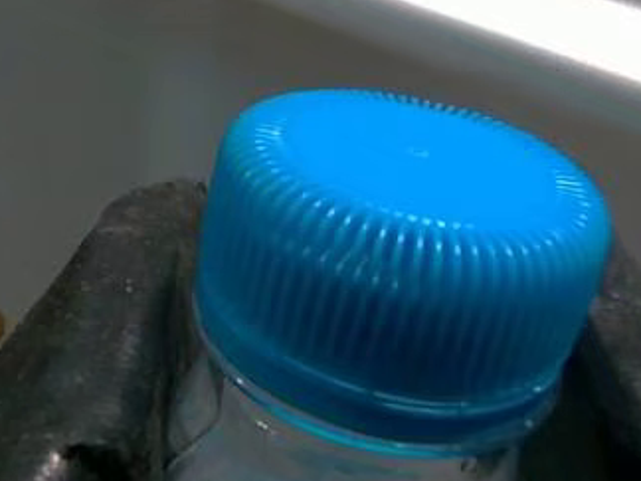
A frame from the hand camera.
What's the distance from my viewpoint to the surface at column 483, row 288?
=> Approx. 5.8 centimetres
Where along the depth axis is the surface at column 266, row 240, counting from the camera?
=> Approx. 6.0 centimetres
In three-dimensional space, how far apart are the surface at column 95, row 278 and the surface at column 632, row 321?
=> Approx. 4.6 centimetres
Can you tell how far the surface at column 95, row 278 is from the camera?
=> Approx. 6.8 centimetres
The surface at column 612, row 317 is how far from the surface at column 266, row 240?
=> Approx. 3.1 centimetres
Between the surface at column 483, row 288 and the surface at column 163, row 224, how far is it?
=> Approx. 3.2 centimetres
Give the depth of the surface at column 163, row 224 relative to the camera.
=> Approx. 7.6 centimetres
